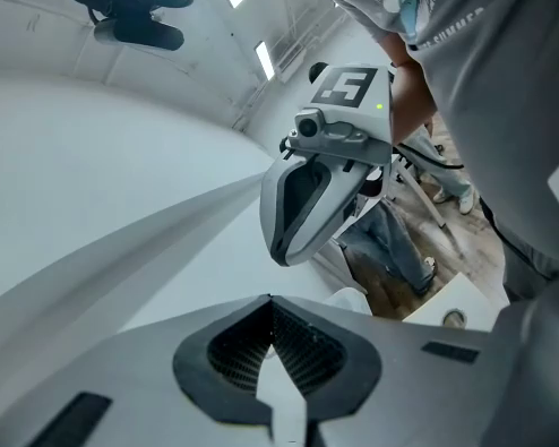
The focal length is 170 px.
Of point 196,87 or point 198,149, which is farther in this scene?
point 196,87

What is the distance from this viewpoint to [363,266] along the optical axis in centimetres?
155.8

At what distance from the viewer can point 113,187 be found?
1.215 feet

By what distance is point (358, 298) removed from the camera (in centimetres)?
25.2

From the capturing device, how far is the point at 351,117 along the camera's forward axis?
0.12m

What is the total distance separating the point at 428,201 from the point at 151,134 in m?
1.87

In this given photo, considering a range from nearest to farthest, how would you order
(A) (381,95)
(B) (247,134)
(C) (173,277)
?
(A) (381,95), (C) (173,277), (B) (247,134)

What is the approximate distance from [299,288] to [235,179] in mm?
788

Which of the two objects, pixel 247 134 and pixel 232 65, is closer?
pixel 232 65

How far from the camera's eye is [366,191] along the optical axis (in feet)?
0.54

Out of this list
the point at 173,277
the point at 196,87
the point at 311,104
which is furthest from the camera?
the point at 196,87

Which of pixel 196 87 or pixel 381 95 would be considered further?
pixel 196 87

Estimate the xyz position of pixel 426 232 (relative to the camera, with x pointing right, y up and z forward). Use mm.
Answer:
(1217, -96, 1191)

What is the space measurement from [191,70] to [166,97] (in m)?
0.52

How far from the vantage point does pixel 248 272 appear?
0.77 m

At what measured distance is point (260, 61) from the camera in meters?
2.07

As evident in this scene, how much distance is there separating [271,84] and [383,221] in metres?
3.98

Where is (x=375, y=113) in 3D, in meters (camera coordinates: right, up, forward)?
(0.072, 0.080, 0.103)

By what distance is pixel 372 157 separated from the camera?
0.399 ft

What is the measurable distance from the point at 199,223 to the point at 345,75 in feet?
2.68

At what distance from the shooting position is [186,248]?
621 millimetres

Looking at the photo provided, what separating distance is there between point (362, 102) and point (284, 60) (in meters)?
4.06

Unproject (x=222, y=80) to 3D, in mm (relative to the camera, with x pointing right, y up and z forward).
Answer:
(-911, 2312, 2146)
